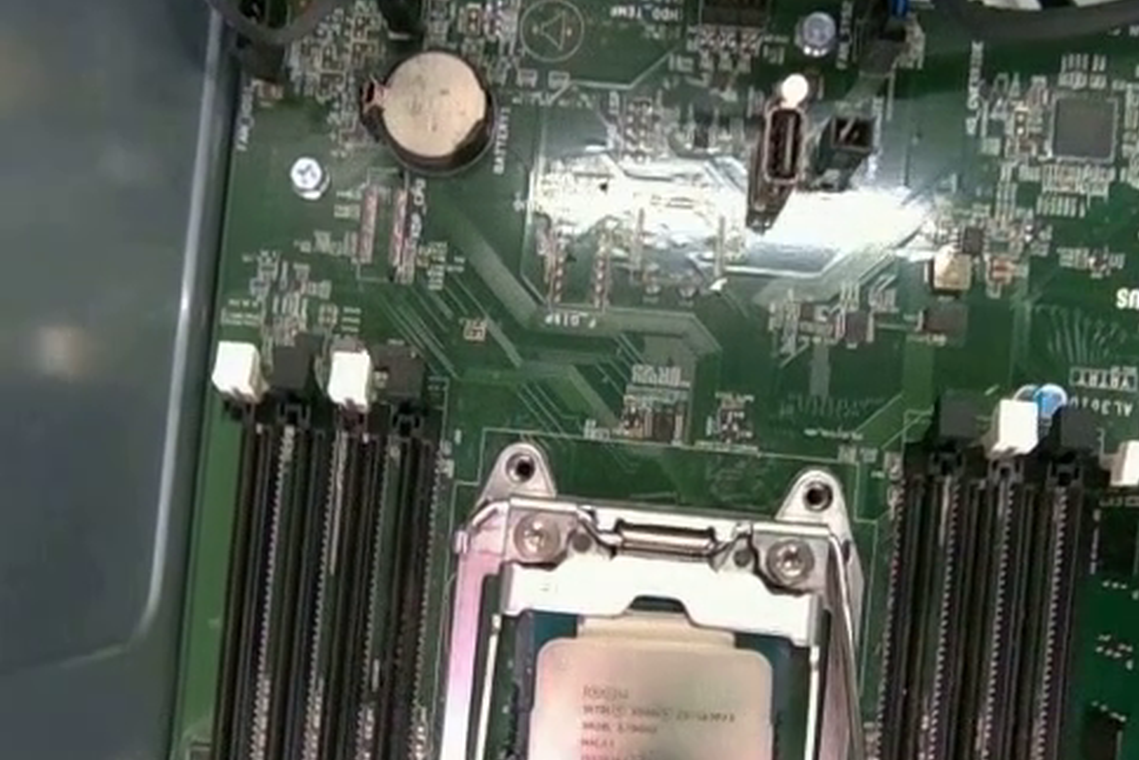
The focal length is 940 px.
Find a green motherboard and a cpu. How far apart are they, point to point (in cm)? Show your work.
Green motherboard: at (643, 231), depth ~ 17.9 cm
Cpu: at (648, 737), depth ~ 17.0 cm
Offset in the image plane ~ 9.5 cm
Depth offset = 17.9 - 17.0 = 0.9 cm
Distance = sqrt(offset in the image plane**2 + depth offset**2) = sqrt(9.5**2 + 0.9**2) = 9.5 cm
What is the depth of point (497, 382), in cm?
18.0
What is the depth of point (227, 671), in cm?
17.8
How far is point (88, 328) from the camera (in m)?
0.146
